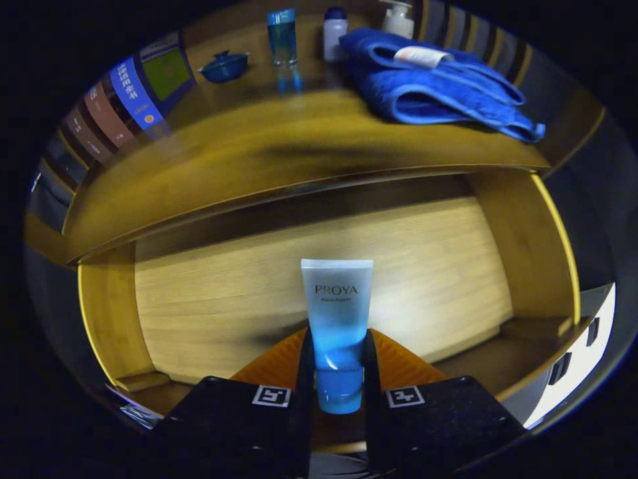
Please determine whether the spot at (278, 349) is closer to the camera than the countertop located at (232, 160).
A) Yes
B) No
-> A
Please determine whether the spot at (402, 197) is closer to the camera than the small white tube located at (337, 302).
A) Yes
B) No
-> B
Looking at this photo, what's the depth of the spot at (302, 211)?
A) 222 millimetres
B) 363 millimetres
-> A
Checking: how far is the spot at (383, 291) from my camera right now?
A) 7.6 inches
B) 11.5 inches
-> A
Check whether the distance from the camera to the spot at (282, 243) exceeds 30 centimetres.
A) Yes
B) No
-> B
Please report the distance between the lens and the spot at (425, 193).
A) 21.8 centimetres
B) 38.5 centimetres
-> A
